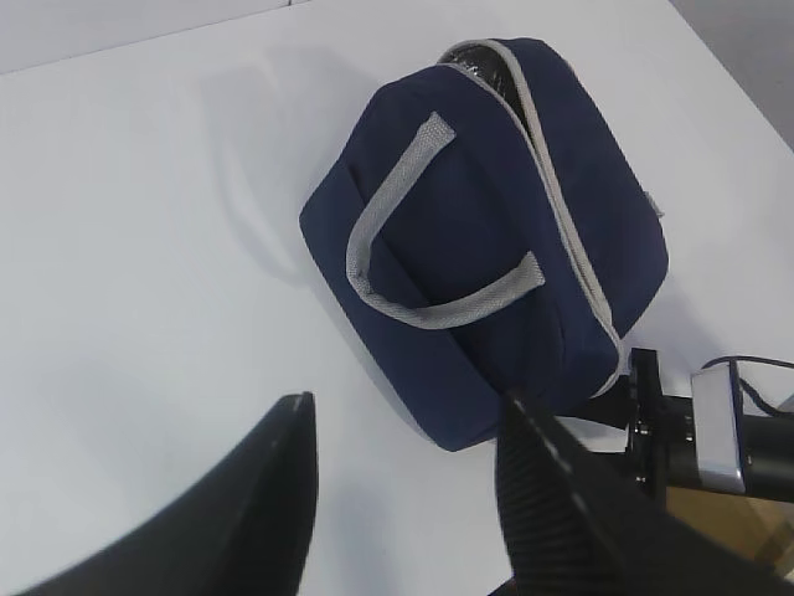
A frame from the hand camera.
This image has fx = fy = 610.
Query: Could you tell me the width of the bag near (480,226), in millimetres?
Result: 235 mm
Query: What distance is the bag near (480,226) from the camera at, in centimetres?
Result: The depth is 36.2 cm.
